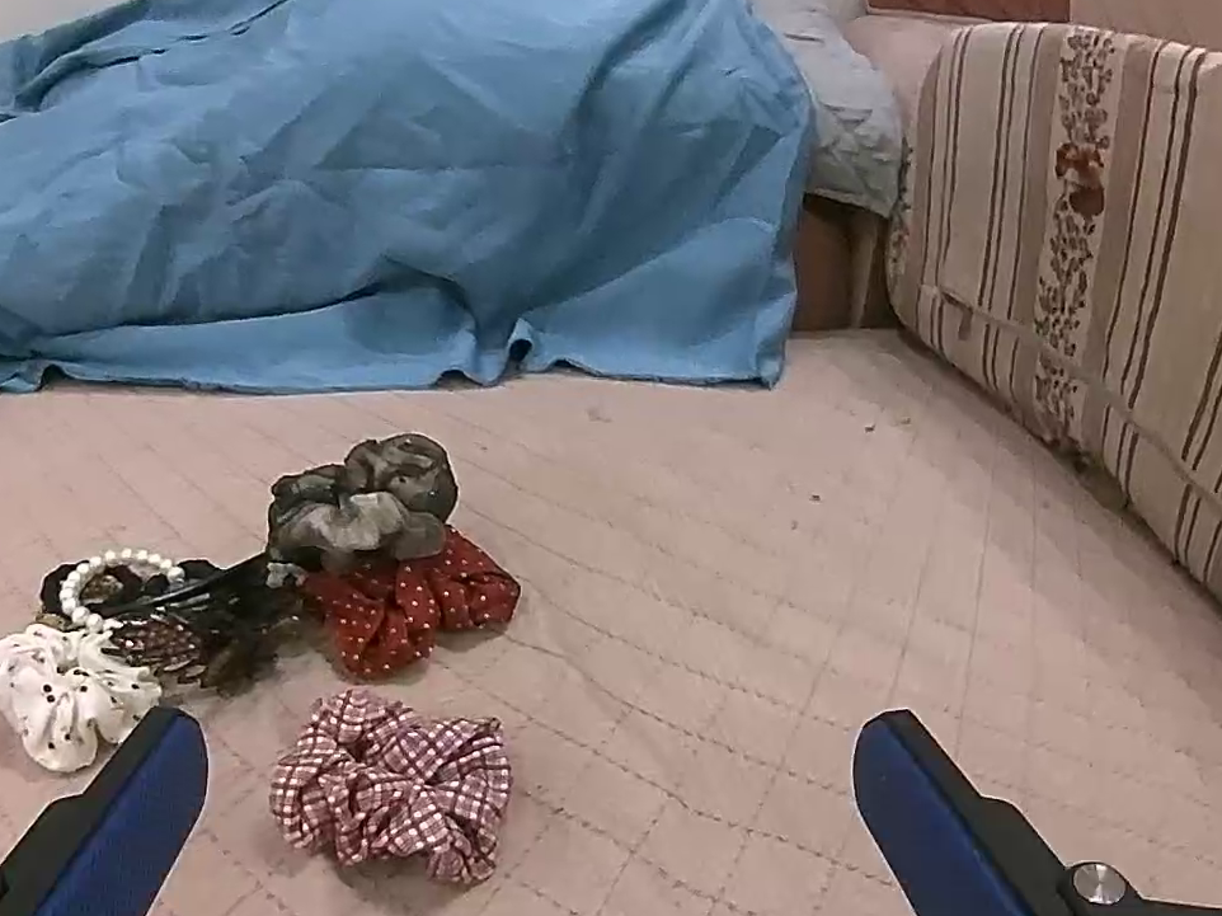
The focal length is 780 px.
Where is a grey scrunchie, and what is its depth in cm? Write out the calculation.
Location: (393, 496)
Opposite edges: (269, 520), (456, 487)
Apparent size = √((456 - 269)² + (520 - 487)²) = 190 px
Physical size ≈ 9.0 cm
Depth = focal length · physical size / apparent size = 780 · 9.0 / 190 = 36.9 cm
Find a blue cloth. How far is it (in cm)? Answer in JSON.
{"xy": [393, 163], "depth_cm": 57.7}
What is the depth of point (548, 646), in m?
0.36
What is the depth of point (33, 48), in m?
0.70
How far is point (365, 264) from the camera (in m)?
0.60
